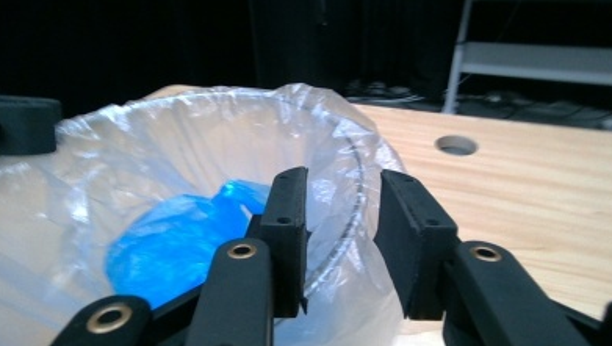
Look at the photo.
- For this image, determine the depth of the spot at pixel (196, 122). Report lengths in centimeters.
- Depth: 20.4 cm.
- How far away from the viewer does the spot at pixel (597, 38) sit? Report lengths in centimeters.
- It's roughly 146.8 cm from the lens.
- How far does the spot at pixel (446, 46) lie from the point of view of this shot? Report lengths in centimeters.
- Estimated at 175.8 cm.
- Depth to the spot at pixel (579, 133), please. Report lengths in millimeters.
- The camera is 414 mm from the spot at pixel (579, 133).
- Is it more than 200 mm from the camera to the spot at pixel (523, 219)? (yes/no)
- yes
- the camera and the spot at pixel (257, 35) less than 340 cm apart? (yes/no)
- yes
